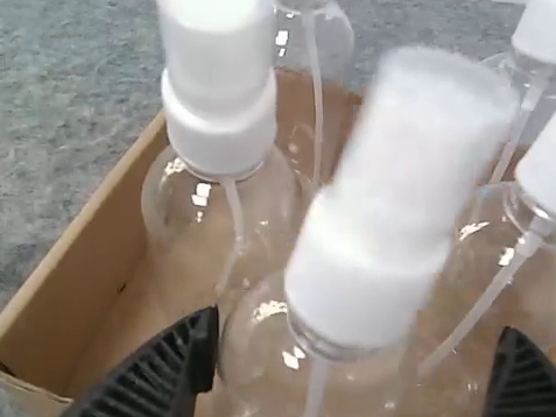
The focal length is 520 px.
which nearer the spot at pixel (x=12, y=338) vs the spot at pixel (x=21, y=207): the spot at pixel (x=12, y=338)
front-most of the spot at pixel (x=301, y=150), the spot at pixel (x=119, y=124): the spot at pixel (x=301, y=150)
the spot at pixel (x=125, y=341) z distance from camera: 195 millimeters
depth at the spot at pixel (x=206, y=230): 127 millimeters
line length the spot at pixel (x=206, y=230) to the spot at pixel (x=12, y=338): 68 millimeters
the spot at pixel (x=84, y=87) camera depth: 298 millimeters
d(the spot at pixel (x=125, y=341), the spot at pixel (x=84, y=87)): 165 millimeters
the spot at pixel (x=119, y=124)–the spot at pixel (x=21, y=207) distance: 70 millimeters
